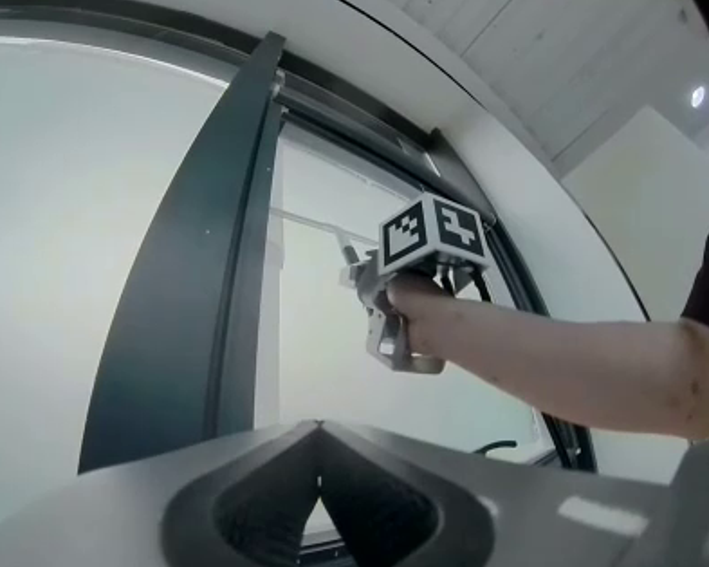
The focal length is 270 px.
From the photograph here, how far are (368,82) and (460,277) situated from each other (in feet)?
4.222

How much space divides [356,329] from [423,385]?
0.498 feet

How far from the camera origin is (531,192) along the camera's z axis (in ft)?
2.914

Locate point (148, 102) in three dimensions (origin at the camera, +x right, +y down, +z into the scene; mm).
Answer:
(-411, -384, 413)

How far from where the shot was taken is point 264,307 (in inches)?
13.44

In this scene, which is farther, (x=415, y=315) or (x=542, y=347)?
(x=415, y=315)

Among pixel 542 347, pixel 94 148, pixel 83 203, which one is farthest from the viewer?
pixel 94 148

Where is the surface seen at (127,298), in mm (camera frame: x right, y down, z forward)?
(-154, 10, 150)

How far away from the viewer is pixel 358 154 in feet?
2.095

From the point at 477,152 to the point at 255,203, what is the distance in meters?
1.161

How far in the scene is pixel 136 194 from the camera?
30.5cm

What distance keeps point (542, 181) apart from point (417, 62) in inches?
31.10

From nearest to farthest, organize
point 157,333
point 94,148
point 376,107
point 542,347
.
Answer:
point 157,333, point 542,347, point 94,148, point 376,107

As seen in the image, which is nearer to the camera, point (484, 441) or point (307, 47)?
point (484, 441)

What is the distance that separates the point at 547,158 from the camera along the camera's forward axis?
6.198ft

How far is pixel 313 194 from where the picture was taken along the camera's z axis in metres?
0.552

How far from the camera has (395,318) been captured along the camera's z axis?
27.2 centimetres

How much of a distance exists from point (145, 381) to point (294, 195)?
44.5cm

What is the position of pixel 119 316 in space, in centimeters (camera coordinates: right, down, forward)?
(-15.3, 2.1, 14.1)

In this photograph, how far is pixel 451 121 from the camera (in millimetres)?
1303

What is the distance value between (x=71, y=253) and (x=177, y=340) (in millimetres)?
221

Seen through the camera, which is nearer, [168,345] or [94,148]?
[168,345]

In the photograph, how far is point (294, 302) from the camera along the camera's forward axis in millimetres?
379
